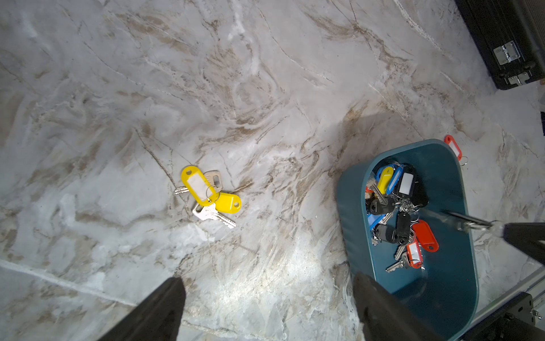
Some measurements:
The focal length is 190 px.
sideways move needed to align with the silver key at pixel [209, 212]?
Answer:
Looks like 7.1 cm left.
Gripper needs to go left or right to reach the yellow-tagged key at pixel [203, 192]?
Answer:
Looks like left.
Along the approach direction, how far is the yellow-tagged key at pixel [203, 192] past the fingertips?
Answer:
12.1 cm from the fingertips.
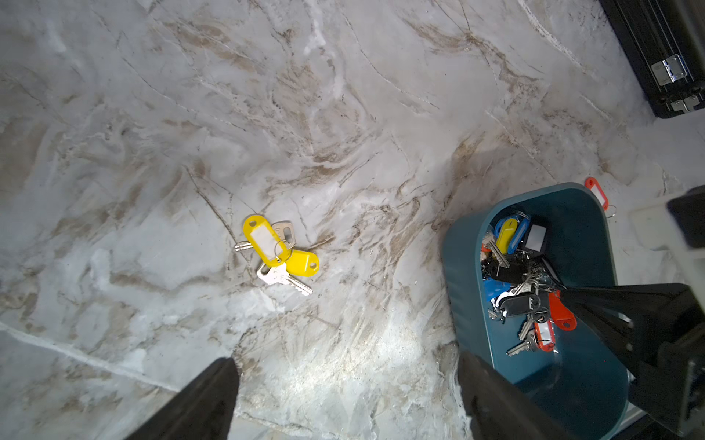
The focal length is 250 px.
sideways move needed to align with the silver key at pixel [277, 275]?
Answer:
Looks like 6.5 cm left.
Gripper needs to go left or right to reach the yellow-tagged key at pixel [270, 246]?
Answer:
Looks like left.
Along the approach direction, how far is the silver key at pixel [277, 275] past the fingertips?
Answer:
12.1 cm from the fingertips.
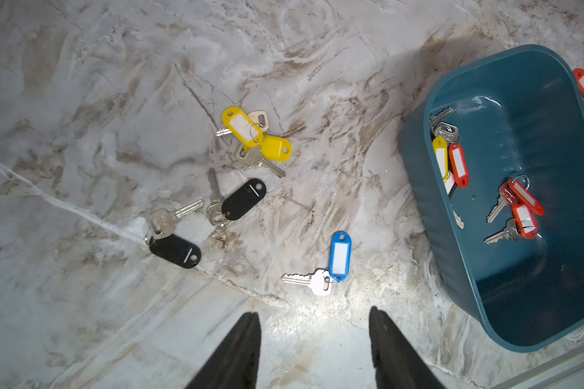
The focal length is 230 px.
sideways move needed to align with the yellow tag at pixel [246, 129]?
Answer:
Looks like 6.8 cm left.
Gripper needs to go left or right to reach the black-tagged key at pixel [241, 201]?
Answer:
Looks like left.
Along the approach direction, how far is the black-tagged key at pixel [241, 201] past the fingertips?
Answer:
13.7 cm from the fingertips.
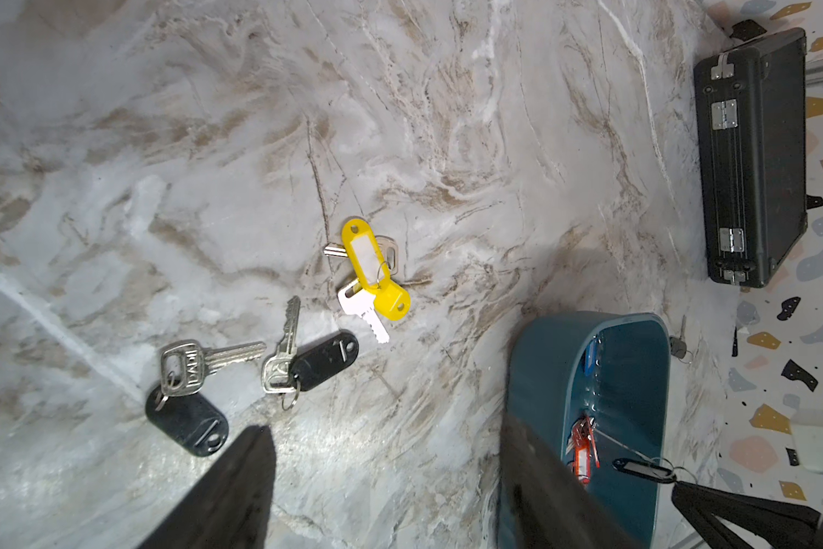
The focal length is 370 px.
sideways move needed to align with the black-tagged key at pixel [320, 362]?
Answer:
Looks like 4.3 cm left.
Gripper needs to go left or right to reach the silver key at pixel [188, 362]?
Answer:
Looks like left.
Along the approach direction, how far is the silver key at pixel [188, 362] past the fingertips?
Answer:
8.4 cm from the fingertips.
